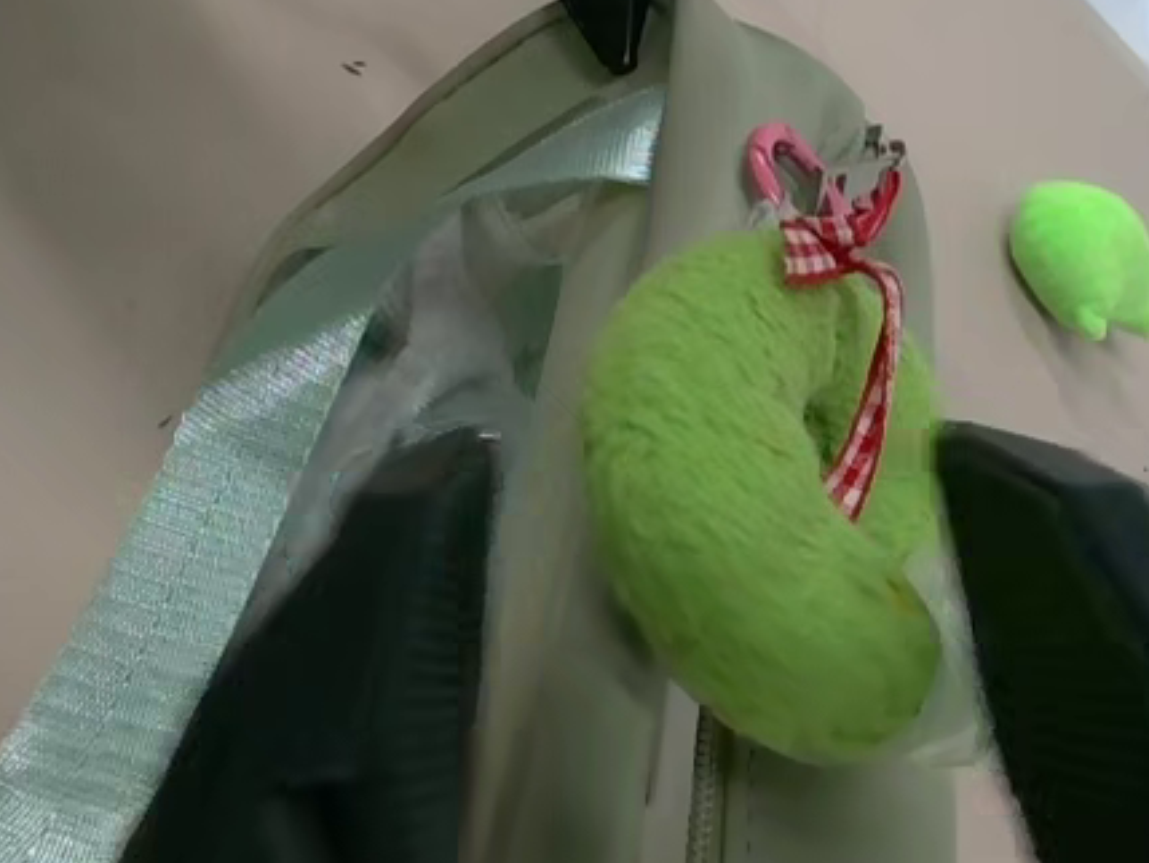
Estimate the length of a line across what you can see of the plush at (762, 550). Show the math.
Actual size ≈ 5.6 cm
Opposite edges: (754, 231), (767, 748)
Size in the image = √((767 − 754)² + (748 − 231)²) = 517 px
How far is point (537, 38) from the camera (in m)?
0.214
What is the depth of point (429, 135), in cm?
23.5
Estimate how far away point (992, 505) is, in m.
0.096
